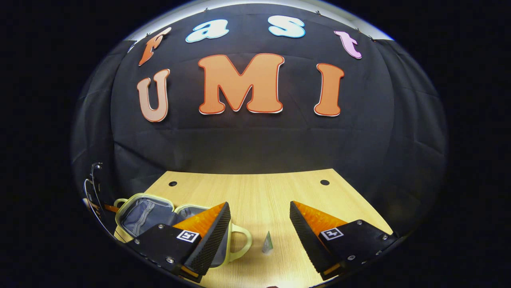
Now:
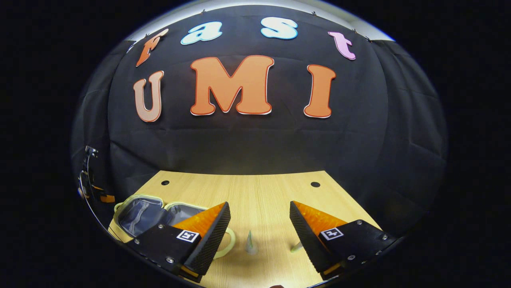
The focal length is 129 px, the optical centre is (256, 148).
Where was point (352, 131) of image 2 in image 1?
[359, 129]
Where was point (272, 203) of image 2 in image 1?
[284, 202]
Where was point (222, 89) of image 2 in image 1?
[232, 87]
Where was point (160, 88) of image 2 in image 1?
[166, 87]
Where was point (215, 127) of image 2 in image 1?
[225, 126]
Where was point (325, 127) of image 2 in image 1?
[334, 125]
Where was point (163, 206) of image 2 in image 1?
[174, 209]
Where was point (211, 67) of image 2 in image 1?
[220, 65]
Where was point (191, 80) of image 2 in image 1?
[199, 78]
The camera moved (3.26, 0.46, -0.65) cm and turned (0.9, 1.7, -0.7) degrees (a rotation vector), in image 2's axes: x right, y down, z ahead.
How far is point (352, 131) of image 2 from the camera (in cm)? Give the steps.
In image 1: (359, 129)
Lens distortion: too large to triangulate
Depth by eye ~ 61.1 cm
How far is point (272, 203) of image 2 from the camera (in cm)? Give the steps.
In image 1: (284, 202)
Lens distortion: too large to triangulate
Depth by eye ~ 51.4 cm
